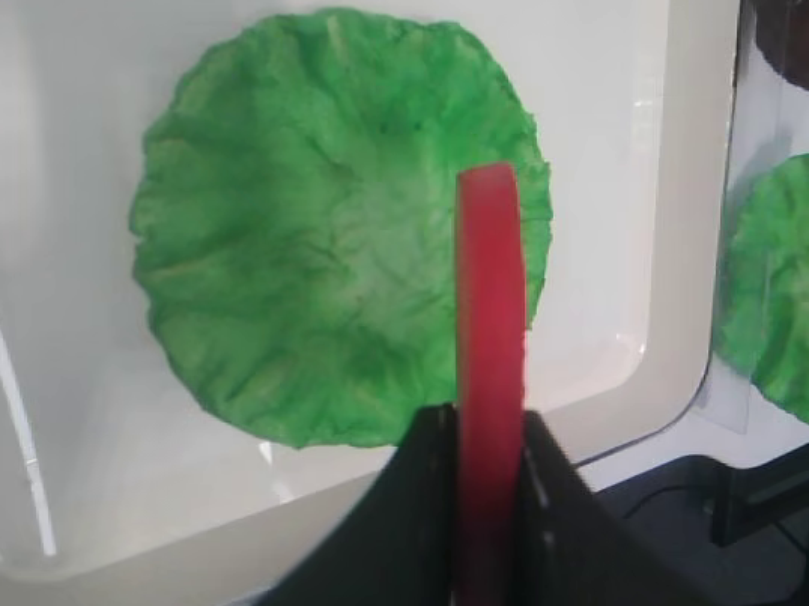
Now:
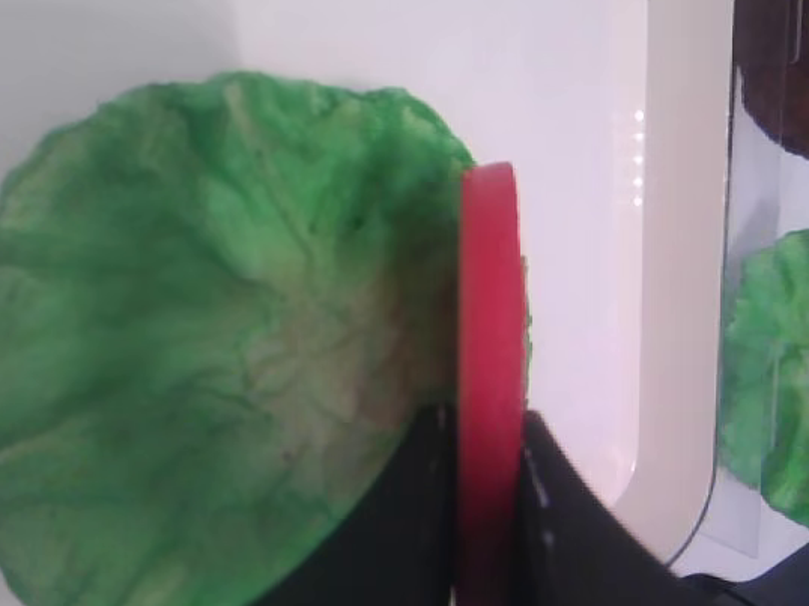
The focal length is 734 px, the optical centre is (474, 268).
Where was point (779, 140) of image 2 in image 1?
[782, 73]
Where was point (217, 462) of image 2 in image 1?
[311, 296]
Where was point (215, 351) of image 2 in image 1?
[312, 215]
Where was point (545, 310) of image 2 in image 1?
[568, 212]
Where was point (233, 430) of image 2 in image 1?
[323, 275]
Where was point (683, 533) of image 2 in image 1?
[674, 411]
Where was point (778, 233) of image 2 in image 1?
[785, 157]
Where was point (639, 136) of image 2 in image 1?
[658, 66]
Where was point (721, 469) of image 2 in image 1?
[719, 360]
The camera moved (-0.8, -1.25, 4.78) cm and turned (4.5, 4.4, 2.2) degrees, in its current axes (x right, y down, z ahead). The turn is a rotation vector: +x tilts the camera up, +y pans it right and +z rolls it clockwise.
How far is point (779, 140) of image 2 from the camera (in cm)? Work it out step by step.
Same point in image 1: (782, 73)
Lens distortion: small
Without the rotation = (782, 73) rotated by (-4.5, -4.4, -2.2) degrees = (707, 128)
Shift in x = 707 - 779 = -72 px
Pixels from centre = 707 - 474 = 233 px
Depth = (focal length * move right - pixels from centre * move ahead) / shift = (734 * (-0.8) - 233 * 4.78) / (-72) = (-587.2 - 1113.74) / (-72) = -1700.94 / (-72) = 23.6 cm
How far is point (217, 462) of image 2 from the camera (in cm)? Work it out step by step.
Same point in image 1: (311, 296)
Lens distortion: small
Without the rotation = (311, 296) rotated by (-4.5, -4.4, -2.2) degrees = (252, 363)
Shift in y = 363 - 462 = -99 px
Pixels from centre = 363 - 268 = 95 px
Depth = (focal length * move down - pixels from centre * move ahead) / shift = (734 * (-1.25) - 95 * 4.78) / (-99) = (-917.5 - 454.1) / (-99) = -1371.6 / (-99) = 13.9 cm
